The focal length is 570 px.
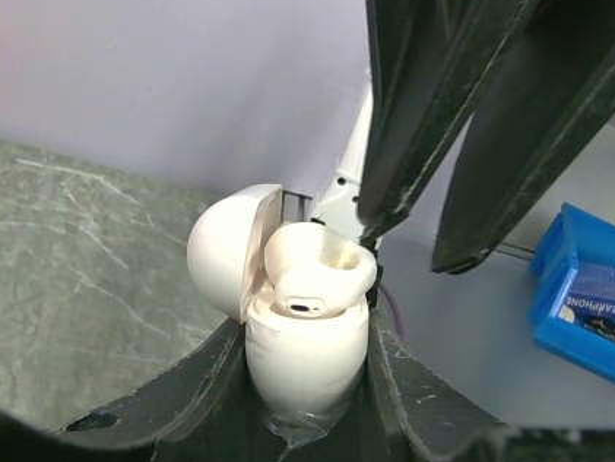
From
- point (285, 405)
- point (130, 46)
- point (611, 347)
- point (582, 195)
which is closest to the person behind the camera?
point (285, 405)

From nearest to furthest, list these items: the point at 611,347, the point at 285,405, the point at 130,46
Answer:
the point at 285,405, the point at 611,347, the point at 130,46

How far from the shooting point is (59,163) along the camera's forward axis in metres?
0.73

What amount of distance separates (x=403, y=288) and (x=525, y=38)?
2.020ft

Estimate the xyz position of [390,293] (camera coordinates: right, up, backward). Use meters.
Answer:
(0.104, -0.077, -0.706)

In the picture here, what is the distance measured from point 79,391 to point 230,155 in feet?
1.34

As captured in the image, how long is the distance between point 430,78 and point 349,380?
5.5 cm

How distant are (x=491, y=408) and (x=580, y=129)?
0.55 metres

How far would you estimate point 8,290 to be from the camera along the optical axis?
0.54 metres

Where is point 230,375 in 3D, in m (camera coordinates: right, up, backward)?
(-0.013, -0.023, -0.093)

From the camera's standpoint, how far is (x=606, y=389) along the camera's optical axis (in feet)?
2.22

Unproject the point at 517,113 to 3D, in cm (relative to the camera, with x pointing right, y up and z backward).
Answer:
(4.2, 2.3, -11.2)

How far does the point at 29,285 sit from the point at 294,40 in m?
0.41

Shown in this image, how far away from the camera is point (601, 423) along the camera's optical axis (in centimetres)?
62.0

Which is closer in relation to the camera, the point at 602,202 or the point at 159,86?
the point at 159,86

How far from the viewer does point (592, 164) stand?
32.38 inches

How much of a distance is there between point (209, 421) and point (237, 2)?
67.9 centimetres

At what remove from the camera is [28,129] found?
77.6 cm

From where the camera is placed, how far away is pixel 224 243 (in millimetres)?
105

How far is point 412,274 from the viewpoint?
0.76 meters

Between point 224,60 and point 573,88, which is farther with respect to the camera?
point 224,60

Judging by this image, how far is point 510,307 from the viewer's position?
0.76m

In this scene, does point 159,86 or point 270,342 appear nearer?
point 270,342
